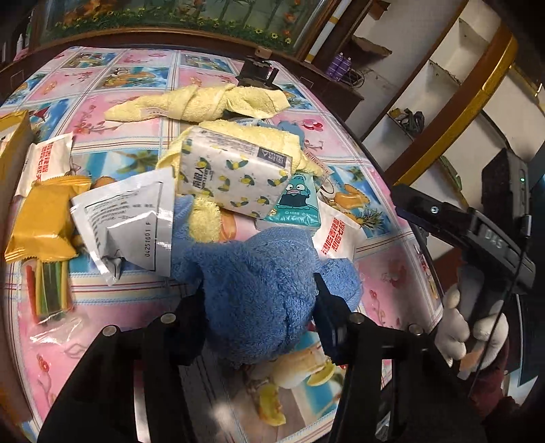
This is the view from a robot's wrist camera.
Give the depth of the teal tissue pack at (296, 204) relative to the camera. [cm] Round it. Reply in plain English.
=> Relative to the camera, the teal tissue pack at (296, 204) sits at a depth of 18 cm.
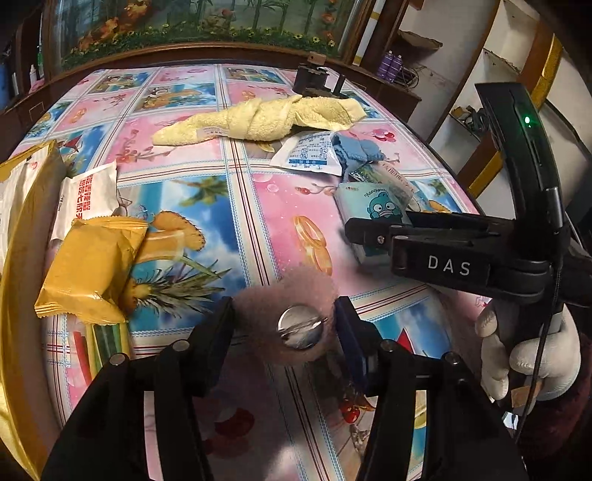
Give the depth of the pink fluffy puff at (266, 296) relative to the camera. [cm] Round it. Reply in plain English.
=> Relative to the camera, the pink fluffy puff at (266, 296) sits at a depth of 11 cm.
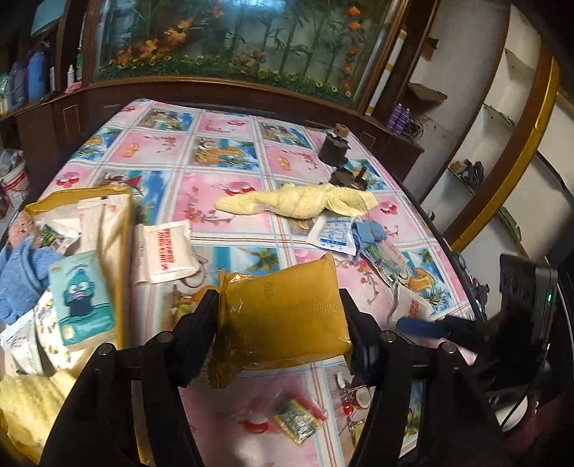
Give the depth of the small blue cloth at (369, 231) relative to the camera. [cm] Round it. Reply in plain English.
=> Relative to the camera, the small blue cloth at (369, 231) sits at a depth of 30 cm.
